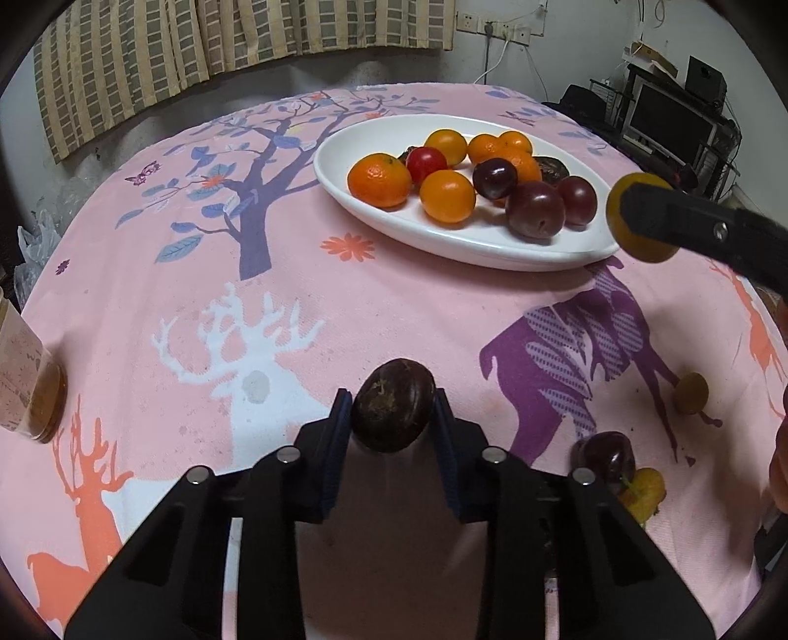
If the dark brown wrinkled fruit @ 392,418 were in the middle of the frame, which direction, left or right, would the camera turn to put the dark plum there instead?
Right

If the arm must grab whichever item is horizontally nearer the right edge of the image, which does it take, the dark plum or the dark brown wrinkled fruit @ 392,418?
The dark plum

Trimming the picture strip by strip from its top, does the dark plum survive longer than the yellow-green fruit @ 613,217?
Yes

